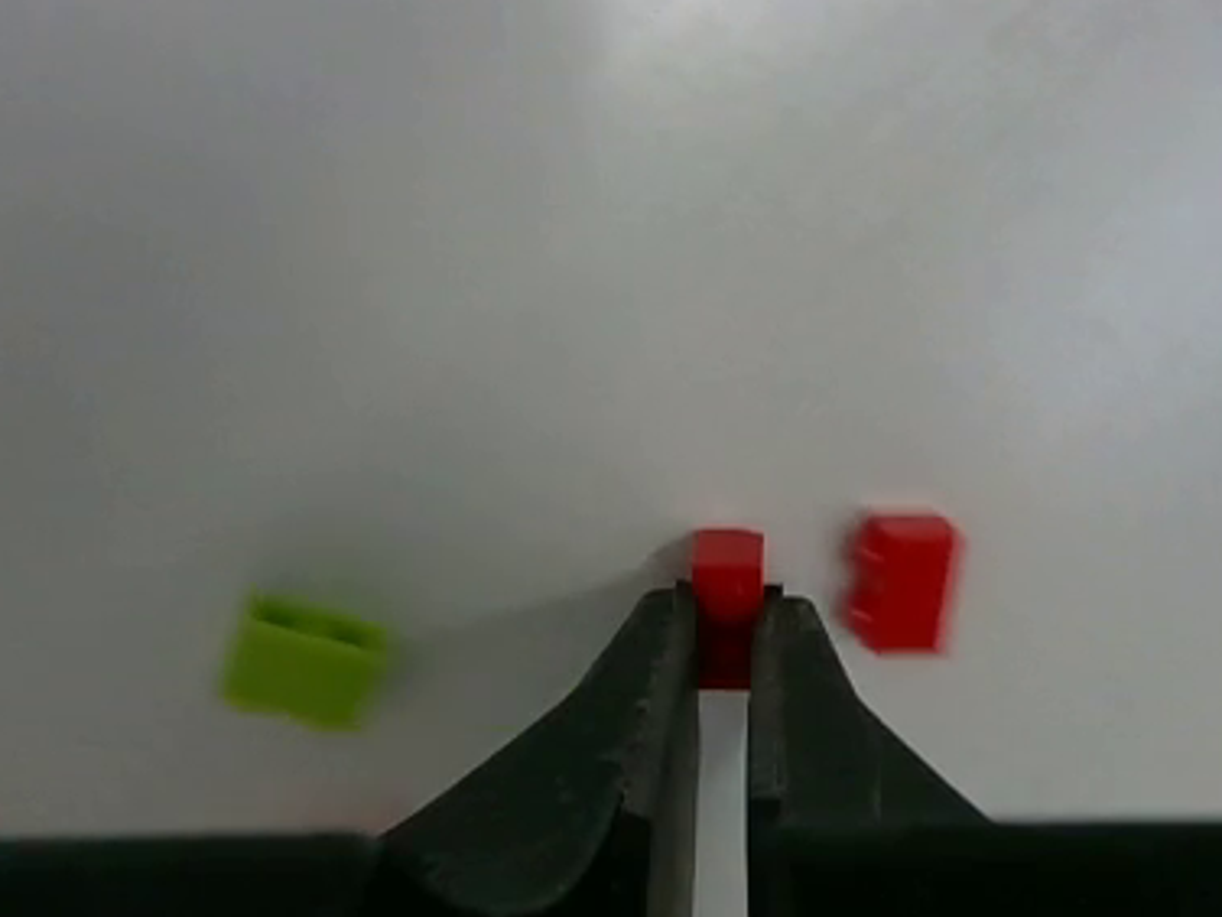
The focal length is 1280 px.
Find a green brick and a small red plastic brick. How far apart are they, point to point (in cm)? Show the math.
Green brick: at (303, 661), depth ≈ 13.6 cm
Small red plastic brick: at (901, 554), depth ≈ 15.0 cm
Gap across the image ≈ 6.6 cm
Depth gap = 15.0 - 13.6 = 1.4 cm
Distance = sqrt(gap across the image^2 + depth gap^2) = sqrt(6.6^2 + 1.4^2) = 6.7 cm
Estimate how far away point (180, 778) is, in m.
0.14
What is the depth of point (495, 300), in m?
0.13
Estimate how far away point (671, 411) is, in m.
0.14
